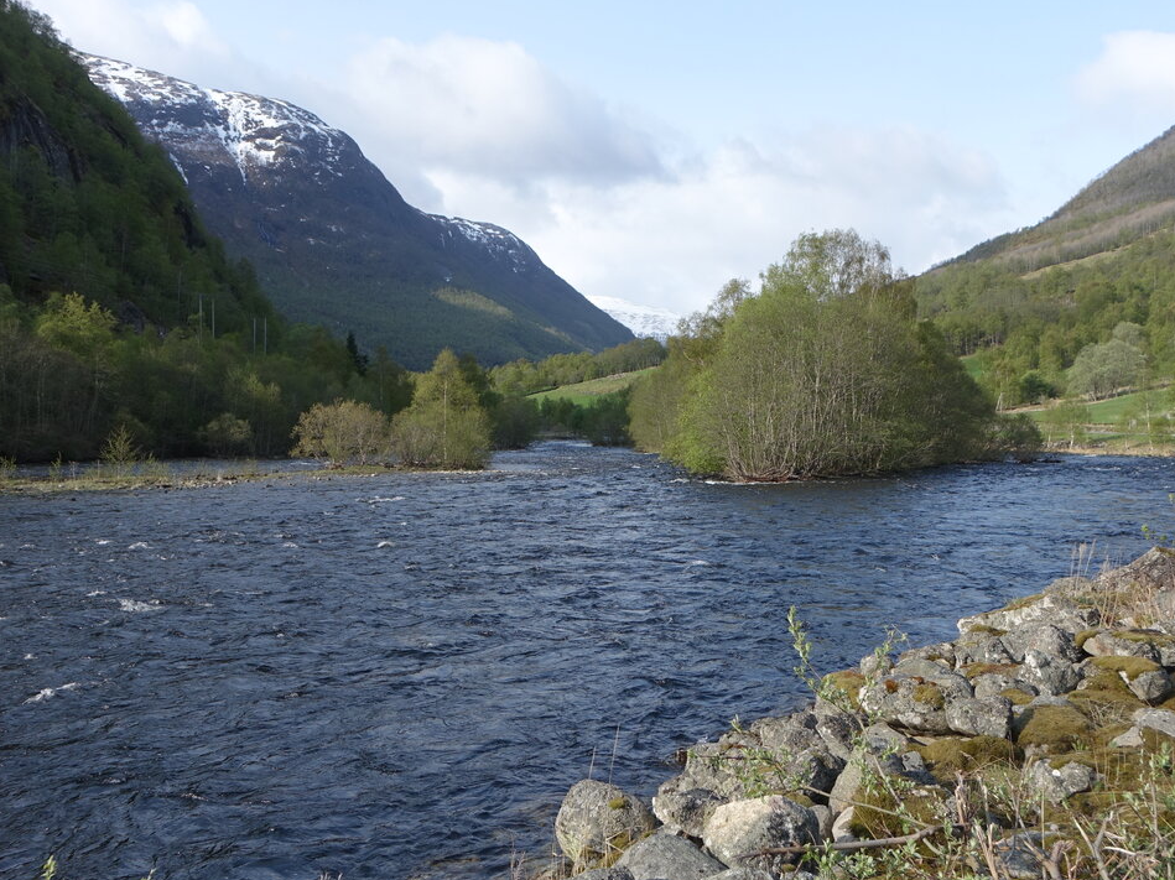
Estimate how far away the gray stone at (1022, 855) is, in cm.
459.8
